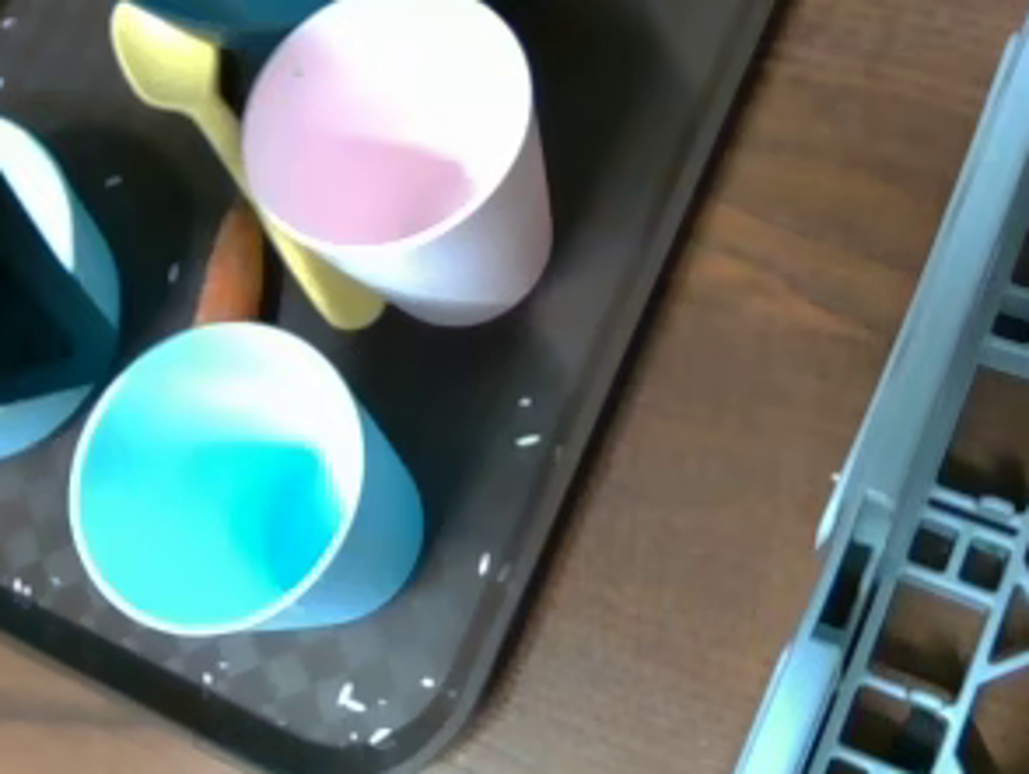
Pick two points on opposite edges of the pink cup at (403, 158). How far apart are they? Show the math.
Real span: about 7.6 cm
Edges: (251, 182), (538, 138)
Apparent span = sqrt((538 - 251)^2 + (182 - 138)^2) = 290 px
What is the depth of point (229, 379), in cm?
29.5
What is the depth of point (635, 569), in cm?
33.2
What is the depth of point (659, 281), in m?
0.35
